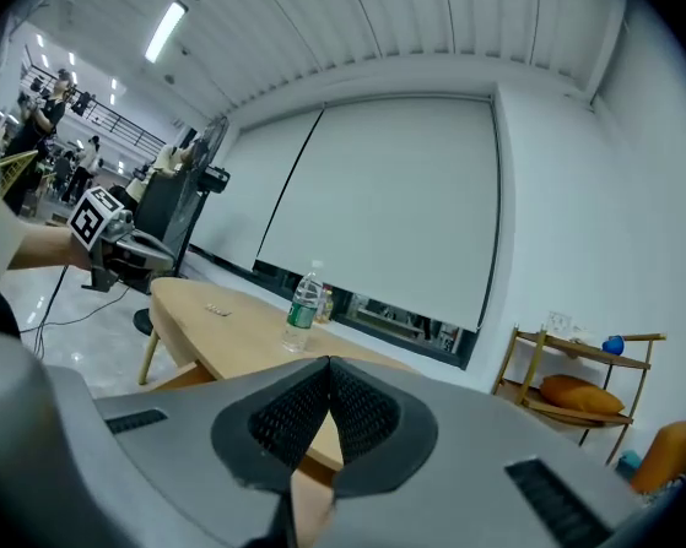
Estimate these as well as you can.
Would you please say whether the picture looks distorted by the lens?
Yes, it has a strong wide-angle, fisheye-like distortion with dark corners.
Tell me how far into the scene the table at pixel (223, 327) sits, measured from the camera. (Unit: inches) Round it. Leave out the unit.
16
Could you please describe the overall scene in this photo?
The photo shows a bright indoor space with white walls, a light wooden table and large windows covered mostly by pale blinds. A gripper's dark jaws fill the foreground, and a hand holds another device with a black-and-white marker on the left. Several people and some equipment can be seen in the background, and a small shelf stands on the right.
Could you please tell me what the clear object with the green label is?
It is a clear plastic bottle.
